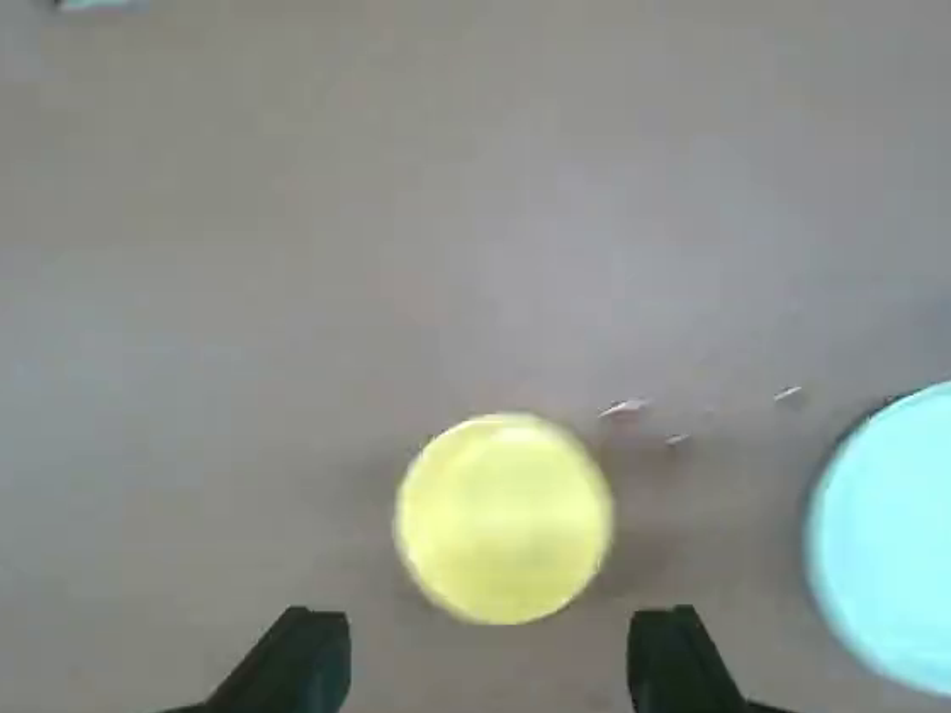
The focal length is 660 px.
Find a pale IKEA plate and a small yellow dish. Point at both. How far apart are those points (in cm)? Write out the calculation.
Pale IKEA plate: pixel (948, 535), depth ≈ 38.3 cm
Small yellow dish: pixel (501, 518), depth ≈ 40.8 cm
Difference across the image ≈ 26.4 cm
Depth difference = 40.8 - 38.3 = 2.5 cm
Straight-line distance = √(difference across the image² + depth difference²) = √(26.4² + 2.5²) = 26.5 cm
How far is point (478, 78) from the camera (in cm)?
39.8
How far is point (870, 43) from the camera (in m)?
0.37
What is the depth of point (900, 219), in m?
0.38
